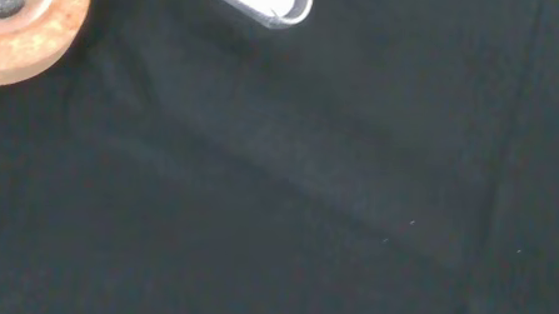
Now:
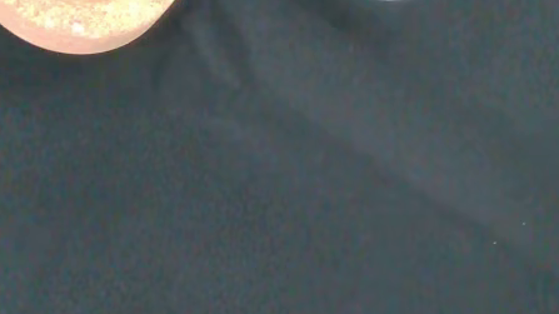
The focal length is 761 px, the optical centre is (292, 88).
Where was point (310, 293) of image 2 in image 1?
[215, 293]
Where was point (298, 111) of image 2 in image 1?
[199, 130]
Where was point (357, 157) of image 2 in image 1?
[255, 168]
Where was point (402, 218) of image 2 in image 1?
[299, 222]
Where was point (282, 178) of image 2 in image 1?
[185, 190]
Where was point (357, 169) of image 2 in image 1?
[256, 179]
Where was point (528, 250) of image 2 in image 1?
[417, 246]
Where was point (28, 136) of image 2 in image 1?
out of view
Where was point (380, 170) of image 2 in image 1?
[278, 180]
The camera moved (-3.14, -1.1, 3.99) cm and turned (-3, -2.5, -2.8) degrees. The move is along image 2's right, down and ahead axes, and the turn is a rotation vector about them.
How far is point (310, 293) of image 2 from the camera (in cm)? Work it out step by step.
Match in image 1: (215, 293)
Lens distortion: small
Without the rotation = (215, 293) rotated by (3, 2.5, 2.8) degrees = (240, 247)
Shift in x = 240 - 310 = -70 px
Pixels from centre = 240 - 292 = -52 px
Depth = (focal length * move right - pixels from centre * move ahead) / shift = (761 * (-3.14) - (-52) * 3.99) / (-70) = (-2389.54 - (-207.48)) / (-70) = -2182.06 / (-70) = 31.2 cm
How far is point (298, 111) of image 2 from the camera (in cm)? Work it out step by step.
Match in image 1: (199, 130)
Lens distortion: small
Without the rotation = (199, 130) rotated by (3, 2.5, 2.8) degrees = (232, 86)
Shift in x = 232 - 298 = -66 px
Pixels from centre = 232 - 292 = -60 px
Depth = (focal length * move right - pixels from centre * move ahead) / shift = (761 * (-3.14) - (-60) * 3.99) / (-66) = (-2389.54 - (-239.4)) / (-66) = -2150.14 / (-66) = 32.6 cm
